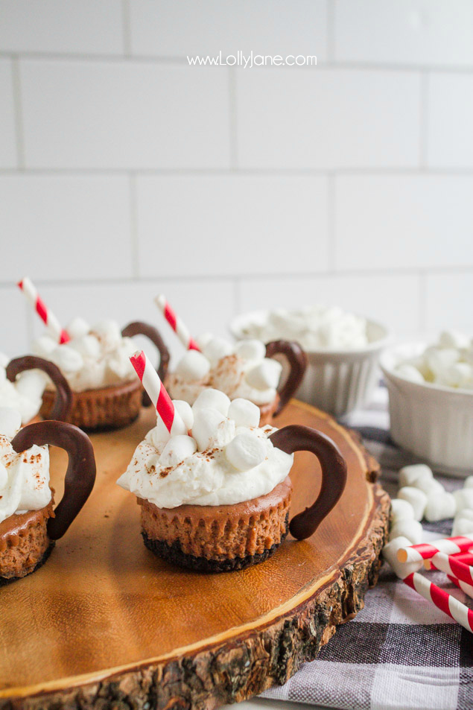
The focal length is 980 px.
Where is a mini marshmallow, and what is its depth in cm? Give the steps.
Position in the image: (394, 559)
Opposite edges: (390, 541), (409, 574)
Size in pixels = √((409 - 390)² + (574 - 541)²) = 38 px
Actual size ≈ 1.6 cm
Depth = focal length · actual size / size in pixels = 980 · 1.6 / 38 = 41.3 cm
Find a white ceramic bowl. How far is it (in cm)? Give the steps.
Position in the image: (332, 369)
Opposite edges: (229, 327), (375, 384)
Size in pixels = √((375 - 229)² + (384 - 327)²) = 157 px
Actual size ≈ 9.2 cm
Depth = focal length · actual size / size in pixels = 980 · 9.2 / 157 = 57.4 cm
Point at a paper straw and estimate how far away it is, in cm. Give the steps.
Position in the image: (158, 393)
Opposite edges: (135, 352), (179, 433)
Size in pixels = √((179 - 135)² + (433 - 352)²) = 92 px
Actual size ≈ 3.7 cm
Depth = focal length · actual size / size in pixels = 980 · 3.7 / 92 = 39.4 cm
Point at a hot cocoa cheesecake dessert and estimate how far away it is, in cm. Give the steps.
Position in the image: (225, 483)
Opposite edges: (124, 488), (345, 477)
Size in pixels = √((345 - 124)² + (488 - 477)²) = 221 px
Actual size ≈ 8.8 cm
Depth = focal length · actual size / size in pixels = 980 · 8.8 / 221 = 39.0 cm
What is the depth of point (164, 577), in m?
0.38
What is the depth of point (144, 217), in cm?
73.5
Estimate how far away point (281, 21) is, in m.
0.71
